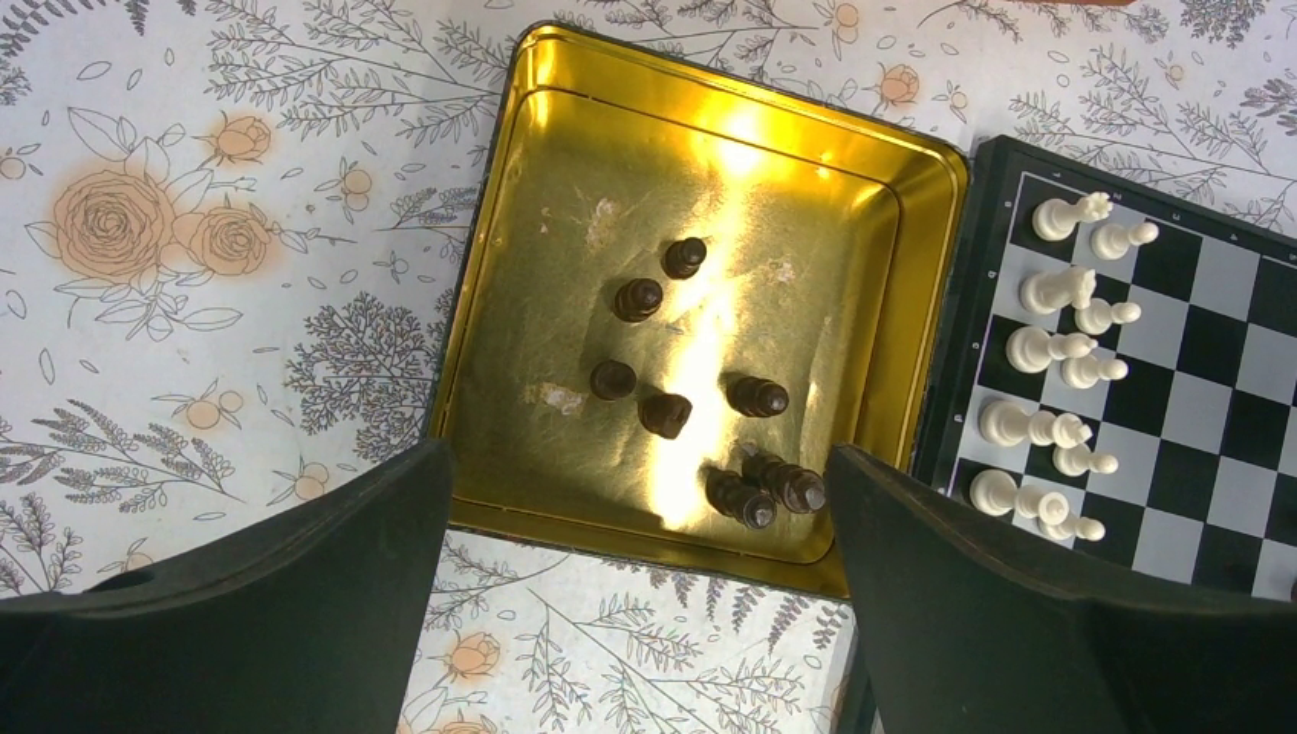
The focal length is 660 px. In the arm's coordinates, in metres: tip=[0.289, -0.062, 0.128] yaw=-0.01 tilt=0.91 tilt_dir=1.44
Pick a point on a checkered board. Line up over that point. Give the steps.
Checkered board: pixel (1195, 421)
Where the gripper would land: (598, 429)
Offset right in the picture ≈ 0.268 m
Offset up in the picture ≈ 0.004 m
Picture right, in the arm's axes = (cos(yaw), sin(yaw)) = (cos(-0.01), sin(-0.01)) = (1.000, -0.010)
Picture up, in the arm's axes = (-sin(yaw), cos(yaw)) = (0.010, 1.000)
Move = offset right × picture right + offset up × picture up = 0.268 × (1.000, -0.010) + 0.004 × (0.010, 1.000) = (0.268, 0.001) m
New position = tip + move = (0.289, -0.062) + (0.268, 0.001) = (0.557, -0.061) m
Distance to move = √(0.268² + 0.001²) = 0.268 m
Already lined up (within 0.02 m)? 0.268 ≥ 0.02, so no
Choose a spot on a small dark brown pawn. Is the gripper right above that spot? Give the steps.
Small dark brown pawn: pixel (637, 302)
Where the gripper would land: (598, 429)
Offset right in the picture ≈ 0.010 m
Offset up in the picture ≈ 0.046 m
Picture right, in the arm's axes = (cos(yaw), sin(yaw)) = (cos(-0.01), sin(-0.01)) = (1.000, -0.010)
Picture up, in the arm's axes = (-sin(yaw), cos(yaw)) = (0.010, 1.000)
Move = offset right × picture right + offset up × picture up = 0.010 × (1.000, -0.010) + 0.046 × (0.010, 1.000) = (0.010, 0.046) m
New position = tip + move = (0.289, -0.062) + (0.010, 0.046) = (0.299, -0.016) m
Distance to move = √(0.010² + 0.046²) = 0.047 m
Lined up (within 0.02 m)? 0.047 ≥ 0.02, so no
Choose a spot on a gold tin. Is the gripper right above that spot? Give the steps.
Gold tin: pixel (655, 152)
Where the gripper would land: (598, 429)
Offset right in the picture ≈ 0.022 m
Offset up in the picture ≈ 0.113 m
Picture right, in the arm's axes = (cos(yaw), sin(yaw)) = (cos(-0.01), sin(-0.01)) = (1.000, -0.010)
Picture up, in the arm's axes = (-sin(yaw), cos(yaw)) = (0.010, 1.000)
Move = offset right × picture right + offset up × picture up = 0.022 × (1.000, -0.010) + 0.113 × (0.010, 1.000) = (0.023, 0.113) m
New position = tip + move = (0.289, -0.062) + (0.023, 0.113) = (0.312, 0.051) m
Distance to move = √(0.023² + 0.113²) = 0.115 m
Lined up (within 0.02 m)? 0.115 ≥ 0.02, so no
